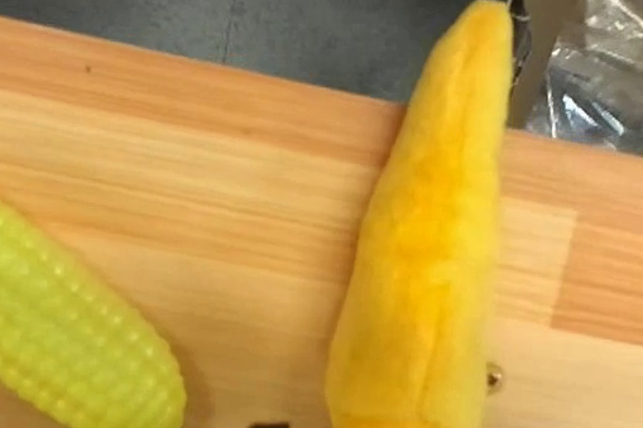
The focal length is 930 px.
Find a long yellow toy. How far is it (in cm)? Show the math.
Pixel: (404, 385)
Edge pixels: (360, 233), (496, 244)
Size in the image = √((496 − 360)² + (244 − 233)²) = 136 px
Real size ≈ 3.0 cm
Distance = focal length × real size ÷ size in the image = 930 × 3.0 ÷ 136 = 20.5 cm
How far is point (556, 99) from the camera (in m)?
0.736
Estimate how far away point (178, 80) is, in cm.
21.9
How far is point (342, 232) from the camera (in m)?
0.227
